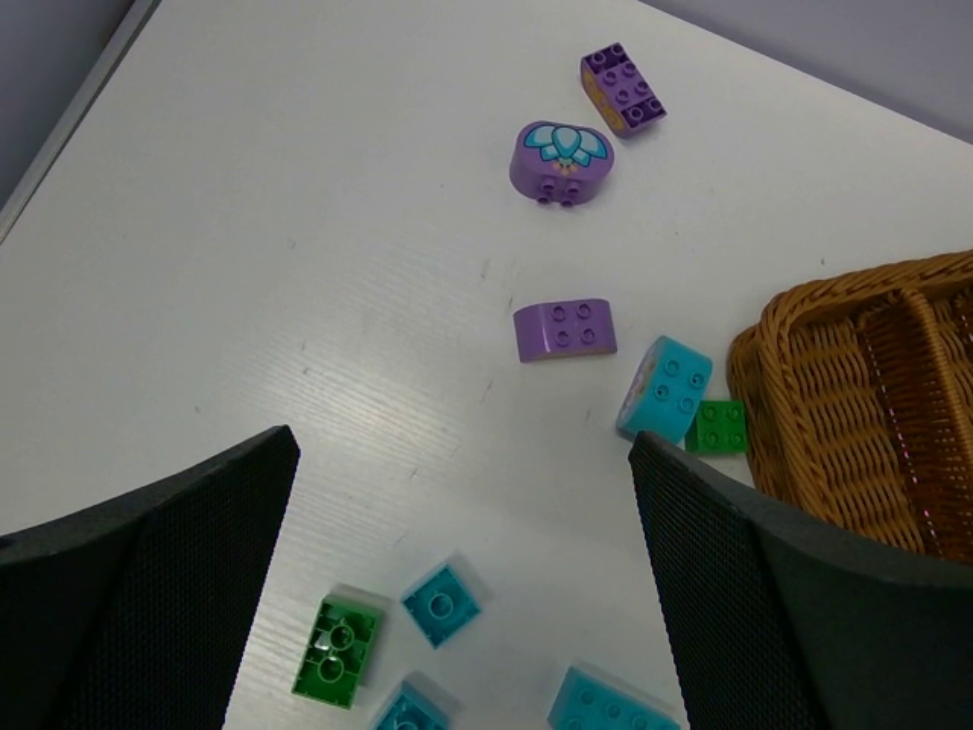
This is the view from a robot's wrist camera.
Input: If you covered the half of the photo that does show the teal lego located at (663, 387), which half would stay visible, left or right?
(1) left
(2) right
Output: 1
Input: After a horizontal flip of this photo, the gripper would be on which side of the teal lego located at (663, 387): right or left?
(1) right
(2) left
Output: 1
